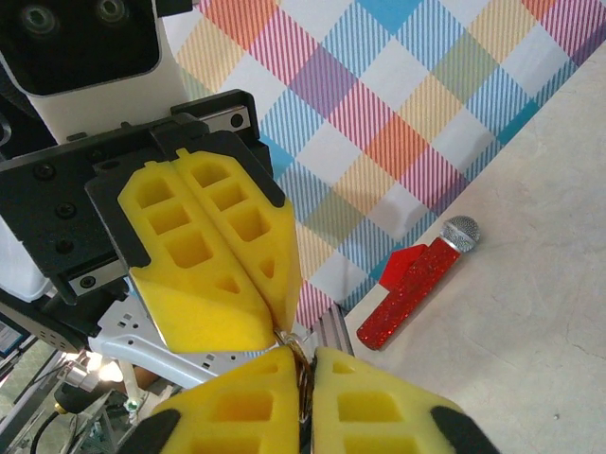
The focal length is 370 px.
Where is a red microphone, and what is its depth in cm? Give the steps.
Position in the image: (459, 234)
Opposite edges: (368, 346), (471, 219)
Span in pixels = sqrt((471 - 368)^2 + (346 - 219)^2) = 164 px
Real span ≈ 22.9 cm
Depth = focal length * real span / span in pixels = 370 * 22.9 / 164 = 51.7 cm
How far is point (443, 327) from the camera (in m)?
0.464
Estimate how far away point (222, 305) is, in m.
0.092
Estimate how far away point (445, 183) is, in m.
0.698
